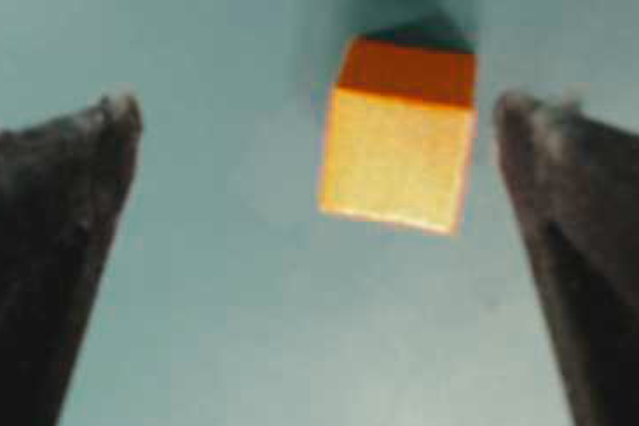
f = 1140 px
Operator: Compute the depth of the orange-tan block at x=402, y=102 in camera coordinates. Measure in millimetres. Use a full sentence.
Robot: In camera coordinates, the orange-tan block at x=402, y=102 has a depth of 181 millimetres.
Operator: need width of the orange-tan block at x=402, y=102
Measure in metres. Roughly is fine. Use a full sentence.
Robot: The estimated width of the orange-tan block at x=402, y=102 is 0.02 metres.
